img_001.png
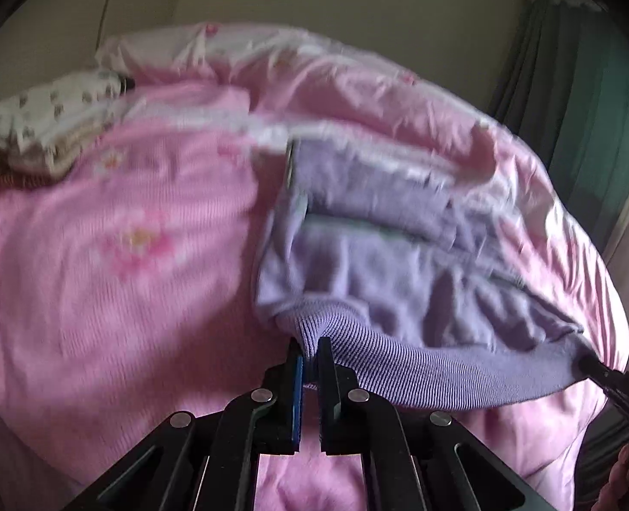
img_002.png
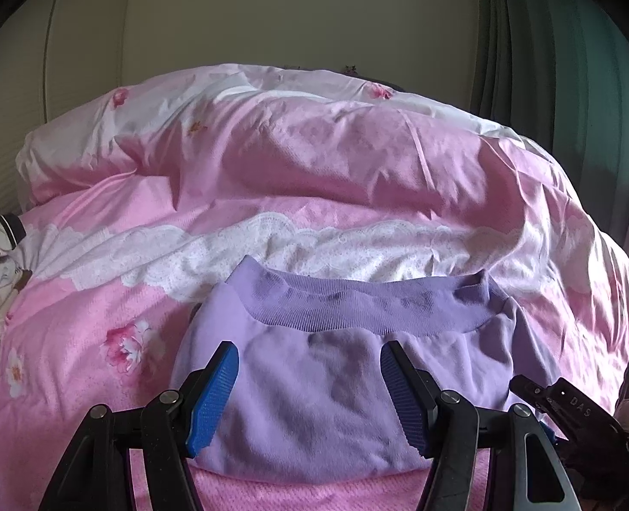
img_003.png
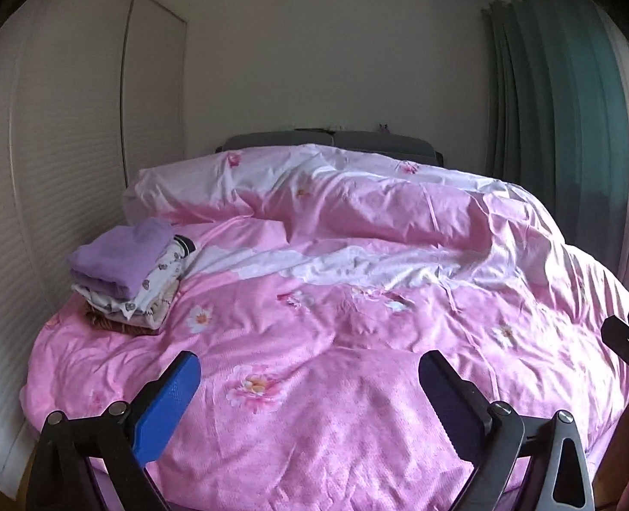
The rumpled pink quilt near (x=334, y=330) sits 44.3 centimeters from the camera.
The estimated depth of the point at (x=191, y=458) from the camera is 22.4 centimeters.
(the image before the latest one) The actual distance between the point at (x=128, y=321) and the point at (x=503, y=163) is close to 54.7 centimeters.
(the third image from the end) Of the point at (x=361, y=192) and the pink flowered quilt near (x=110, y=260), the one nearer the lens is the pink flowered quilt near (x=110, y=260).
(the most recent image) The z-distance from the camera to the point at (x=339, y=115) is 213.5 centimeters.
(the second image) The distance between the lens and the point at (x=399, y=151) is 34.9 centimeters.
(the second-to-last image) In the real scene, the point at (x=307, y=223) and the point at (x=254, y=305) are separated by 13.9 centimeters, point to point.
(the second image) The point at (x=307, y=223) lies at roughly 33.5 centimeters from the camera.
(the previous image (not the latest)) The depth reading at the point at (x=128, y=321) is 21.1 centimeters.
